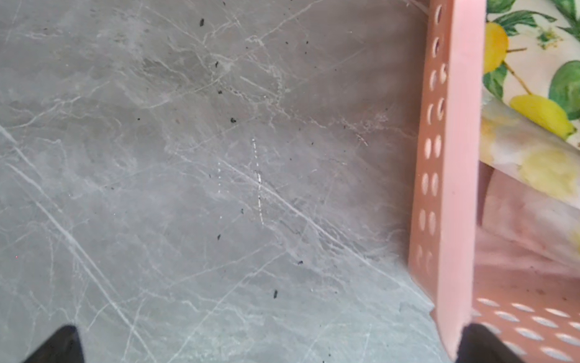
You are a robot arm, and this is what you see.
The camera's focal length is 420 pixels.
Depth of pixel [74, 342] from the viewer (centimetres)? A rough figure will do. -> 9 centimetres.
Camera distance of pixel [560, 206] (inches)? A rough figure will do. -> 8 inches.
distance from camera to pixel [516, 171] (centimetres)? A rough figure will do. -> 20 centimetres.
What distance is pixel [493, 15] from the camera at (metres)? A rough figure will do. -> 0.20 metres.
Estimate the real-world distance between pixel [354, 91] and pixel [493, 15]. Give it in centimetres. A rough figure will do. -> 8 centimetres.
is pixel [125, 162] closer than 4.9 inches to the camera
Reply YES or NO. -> NO.
